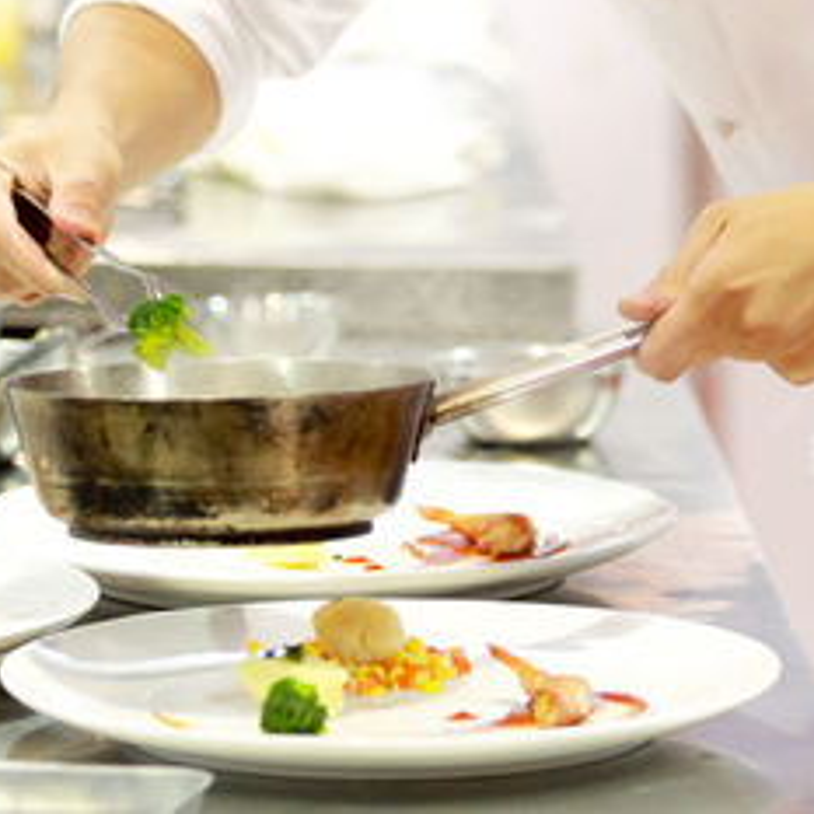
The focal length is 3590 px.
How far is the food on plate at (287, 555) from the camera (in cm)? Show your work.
Edge pixels: (249, 556), (325, 556)
True span ≈ 3.7 cm
Apparent span = 325 - 249 = 76 px
Depth = focal length · true span / apparent span = 3590 · 3.7 / 76 = 174.8 cm
